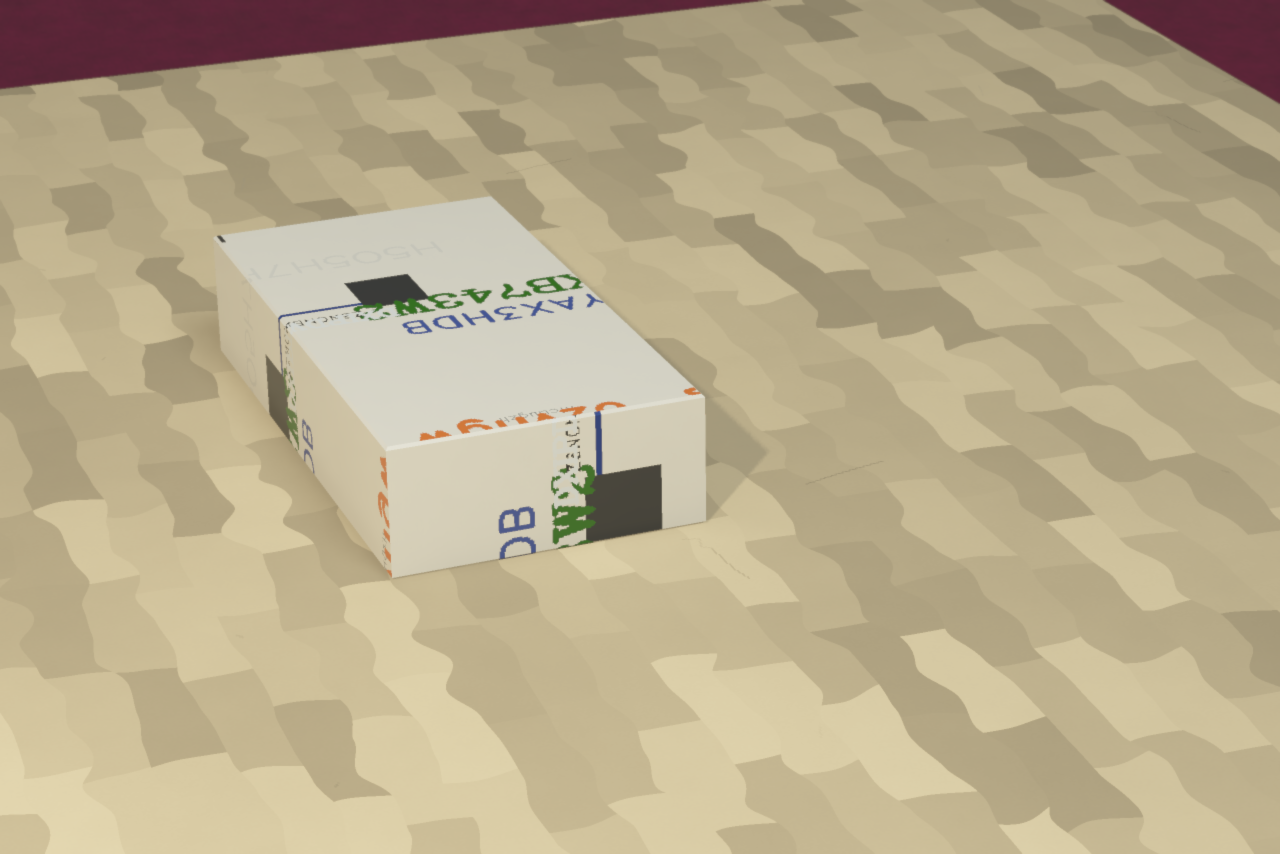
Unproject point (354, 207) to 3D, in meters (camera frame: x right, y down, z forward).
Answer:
(-0.096, -0.074, 1.140)

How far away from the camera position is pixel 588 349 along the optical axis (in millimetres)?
922

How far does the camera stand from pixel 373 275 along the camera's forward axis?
97.6cm

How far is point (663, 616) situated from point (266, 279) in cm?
18.6

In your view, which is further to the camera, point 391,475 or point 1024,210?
point 1024,210

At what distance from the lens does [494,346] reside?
92.5 cm

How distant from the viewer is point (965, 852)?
0.75 meters

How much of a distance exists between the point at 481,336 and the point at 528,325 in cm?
1.5

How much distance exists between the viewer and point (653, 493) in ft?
2.94

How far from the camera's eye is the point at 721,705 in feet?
2.67

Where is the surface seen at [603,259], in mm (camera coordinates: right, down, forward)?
(-12, -54, 1091)

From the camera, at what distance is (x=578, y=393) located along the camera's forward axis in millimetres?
894

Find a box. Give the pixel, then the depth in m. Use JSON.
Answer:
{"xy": [458, 386], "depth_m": 0.899}

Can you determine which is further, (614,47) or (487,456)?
(614,47)

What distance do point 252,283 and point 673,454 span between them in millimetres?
151

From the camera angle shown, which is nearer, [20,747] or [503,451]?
[20,747]

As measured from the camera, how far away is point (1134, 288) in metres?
1.06
